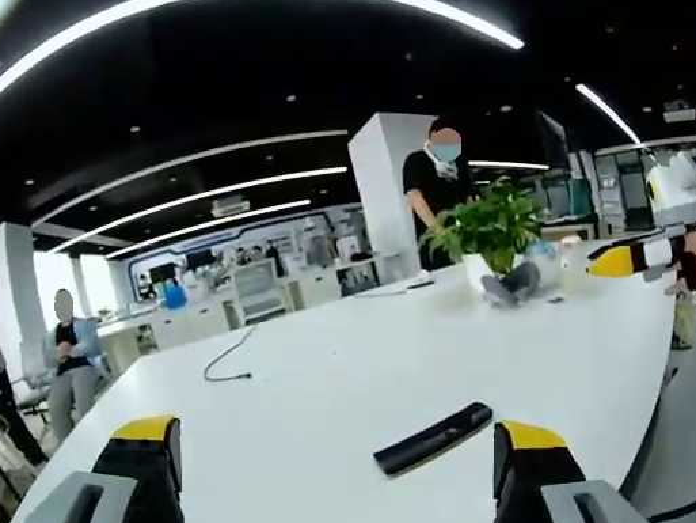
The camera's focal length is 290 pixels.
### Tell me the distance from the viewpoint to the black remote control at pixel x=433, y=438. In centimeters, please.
26.7 cm

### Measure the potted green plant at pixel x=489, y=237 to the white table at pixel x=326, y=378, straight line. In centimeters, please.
55.1 cm

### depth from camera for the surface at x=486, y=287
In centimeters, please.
68.5 cm

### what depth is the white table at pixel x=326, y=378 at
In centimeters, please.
51.5 cm

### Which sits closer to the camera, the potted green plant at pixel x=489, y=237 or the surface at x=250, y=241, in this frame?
the potted green plant at pixel x=489, y=237

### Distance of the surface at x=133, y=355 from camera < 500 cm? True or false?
true

